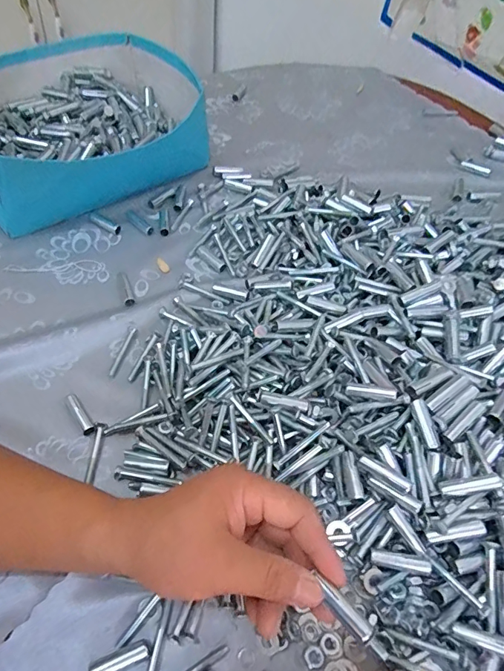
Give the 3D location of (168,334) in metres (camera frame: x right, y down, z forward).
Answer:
(-0.083, 0.001, 0.418)

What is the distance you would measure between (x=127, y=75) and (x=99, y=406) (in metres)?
0.513

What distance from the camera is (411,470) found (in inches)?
13.37

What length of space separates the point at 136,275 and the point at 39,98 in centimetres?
30.1

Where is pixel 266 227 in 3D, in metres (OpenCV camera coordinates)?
(0.012, -0.124, 0.534)

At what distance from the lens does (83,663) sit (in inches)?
10.06

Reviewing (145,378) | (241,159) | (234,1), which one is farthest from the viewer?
(234,1)

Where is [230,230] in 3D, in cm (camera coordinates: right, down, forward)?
(-2.9, -12.0, 52.4)

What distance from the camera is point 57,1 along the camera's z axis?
40.58 inches

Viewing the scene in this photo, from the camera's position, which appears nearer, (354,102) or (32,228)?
(32,228)

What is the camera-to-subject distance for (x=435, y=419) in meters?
0.361

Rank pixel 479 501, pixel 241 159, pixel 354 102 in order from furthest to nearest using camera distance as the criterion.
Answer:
pixel 354 102 > pixel 241 159 > pixel 479 501

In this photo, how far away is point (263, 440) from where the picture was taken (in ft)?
1.160

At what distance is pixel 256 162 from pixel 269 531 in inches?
19.84

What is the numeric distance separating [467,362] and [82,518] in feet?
1.168

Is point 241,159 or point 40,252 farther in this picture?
point 241,159

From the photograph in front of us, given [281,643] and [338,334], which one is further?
[338,334]

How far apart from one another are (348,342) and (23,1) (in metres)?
1.137

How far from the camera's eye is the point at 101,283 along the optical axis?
1.507 feet

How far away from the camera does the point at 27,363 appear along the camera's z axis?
38.0 cm

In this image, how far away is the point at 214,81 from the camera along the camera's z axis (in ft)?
2.517

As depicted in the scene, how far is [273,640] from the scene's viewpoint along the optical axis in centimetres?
28.1

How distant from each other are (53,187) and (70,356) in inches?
7.97
